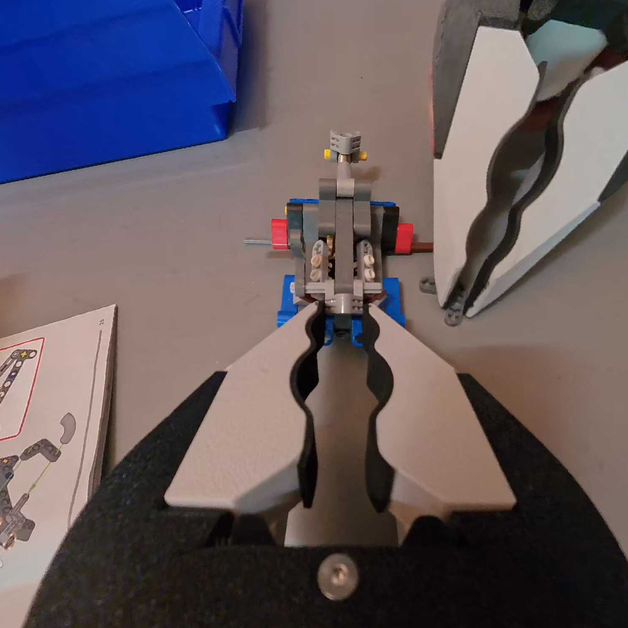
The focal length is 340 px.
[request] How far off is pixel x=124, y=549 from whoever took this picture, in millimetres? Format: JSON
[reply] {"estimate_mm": 56}
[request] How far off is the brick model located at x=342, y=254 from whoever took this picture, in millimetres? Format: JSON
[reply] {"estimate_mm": 153}
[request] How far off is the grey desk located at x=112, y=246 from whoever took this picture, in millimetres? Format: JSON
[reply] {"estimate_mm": 238}
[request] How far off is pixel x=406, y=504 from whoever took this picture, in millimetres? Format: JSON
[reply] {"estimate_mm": 64}
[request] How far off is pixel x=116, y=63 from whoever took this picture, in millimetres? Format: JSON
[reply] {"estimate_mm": 215}
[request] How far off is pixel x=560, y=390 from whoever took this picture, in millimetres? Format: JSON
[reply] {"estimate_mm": 136}
